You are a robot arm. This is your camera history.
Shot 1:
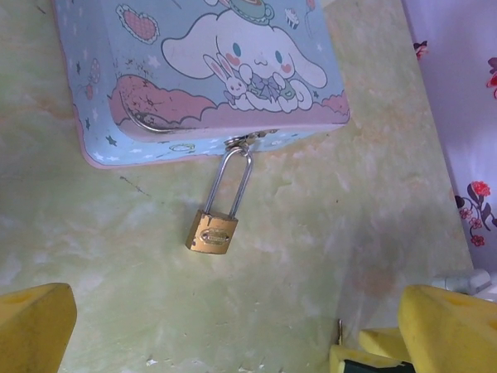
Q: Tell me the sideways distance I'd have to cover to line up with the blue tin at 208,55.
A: Left by 0.015 meters.
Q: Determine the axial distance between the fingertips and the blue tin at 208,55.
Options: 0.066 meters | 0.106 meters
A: 0.106 meters
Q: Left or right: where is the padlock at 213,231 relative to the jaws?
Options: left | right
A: left
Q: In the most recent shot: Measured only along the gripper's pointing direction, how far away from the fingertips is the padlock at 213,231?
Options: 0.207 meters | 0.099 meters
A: 0.099 meters
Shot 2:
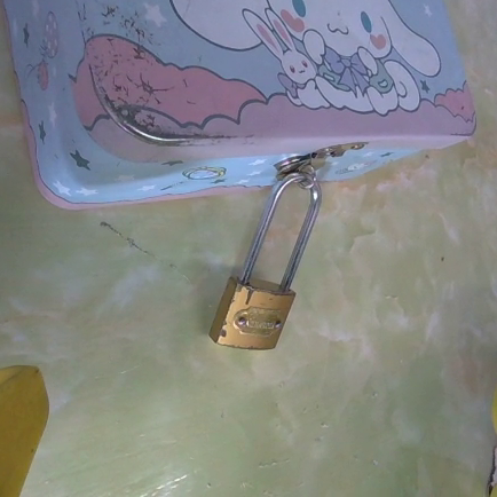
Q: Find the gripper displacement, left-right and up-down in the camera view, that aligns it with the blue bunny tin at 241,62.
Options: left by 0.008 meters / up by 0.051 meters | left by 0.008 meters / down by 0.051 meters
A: left by 0.008 meters / up by 0.051 meters
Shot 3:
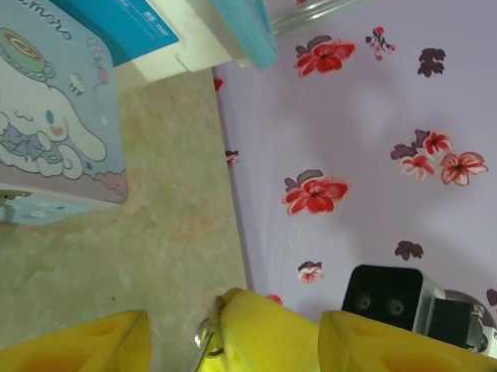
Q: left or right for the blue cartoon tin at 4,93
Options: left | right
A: left
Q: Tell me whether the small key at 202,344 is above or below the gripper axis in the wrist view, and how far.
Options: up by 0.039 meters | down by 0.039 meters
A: down by 0.039 meters
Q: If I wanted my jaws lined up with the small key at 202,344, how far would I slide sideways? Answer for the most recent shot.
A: Left by 0.010 meters.
